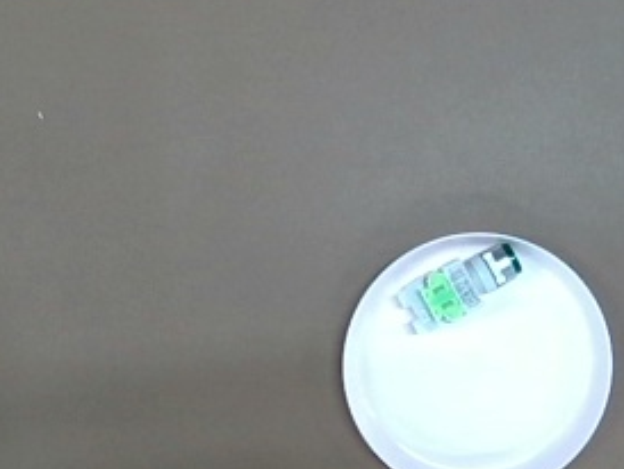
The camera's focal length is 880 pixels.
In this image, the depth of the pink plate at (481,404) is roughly 61 cm.
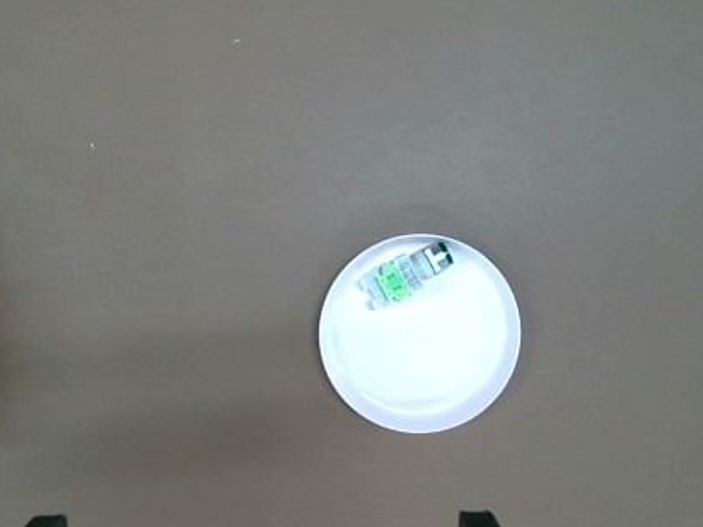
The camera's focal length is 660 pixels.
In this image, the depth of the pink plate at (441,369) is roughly 62 cm.
